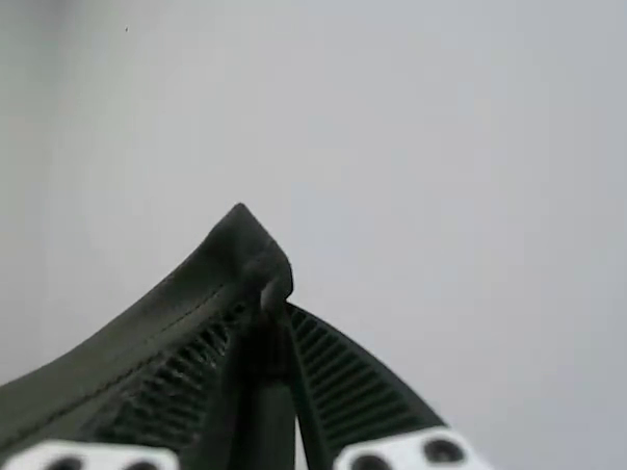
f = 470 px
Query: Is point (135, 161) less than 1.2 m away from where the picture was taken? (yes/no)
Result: Yes
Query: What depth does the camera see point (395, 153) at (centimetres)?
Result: 53.5 cm
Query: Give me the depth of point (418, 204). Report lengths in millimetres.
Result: 519 mm
